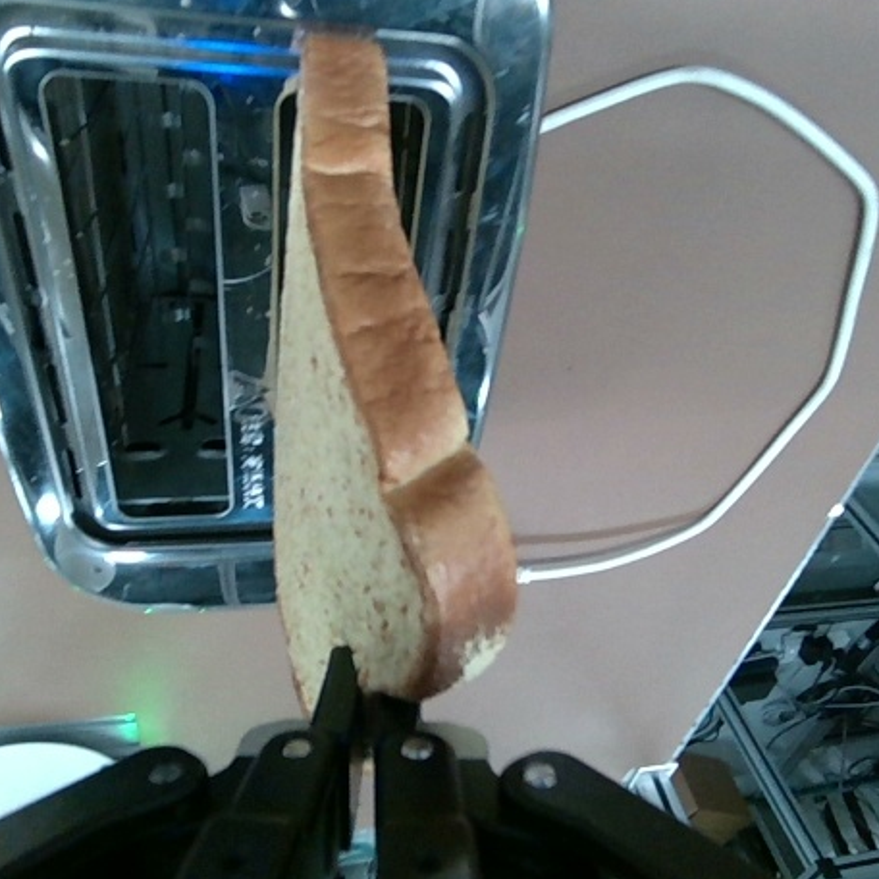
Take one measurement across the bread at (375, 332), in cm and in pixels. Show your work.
Real size ≈ 13.3 cm
Endpoints: (350, 40), (407, 698)
Apparent size = √((407 - 350)² + (698 - 40)²) = 660 px
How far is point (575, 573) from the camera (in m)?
0.586
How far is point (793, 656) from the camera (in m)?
2.066
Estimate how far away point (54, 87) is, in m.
0.168
